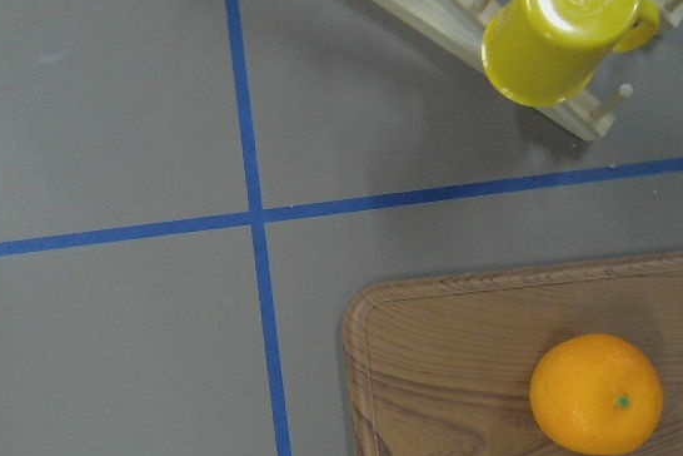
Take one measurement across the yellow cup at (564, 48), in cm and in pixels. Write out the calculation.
Real size ≈ 9.3 cm
Edges: (483, 48), (636, 48)
Size in the image = 636 - 483 = 153 px
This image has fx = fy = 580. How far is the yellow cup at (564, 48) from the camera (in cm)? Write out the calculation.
Depth = focal length * real size / size in the image = 580 * 9.3 / 153 = 35.3 cm
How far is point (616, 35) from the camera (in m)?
0.318
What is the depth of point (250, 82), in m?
0.439
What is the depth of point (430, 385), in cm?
39.9
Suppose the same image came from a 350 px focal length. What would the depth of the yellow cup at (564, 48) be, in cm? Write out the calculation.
Depth = focal length * real size / size in the image = 350 * 9.3 / 153 = 21.3 cm
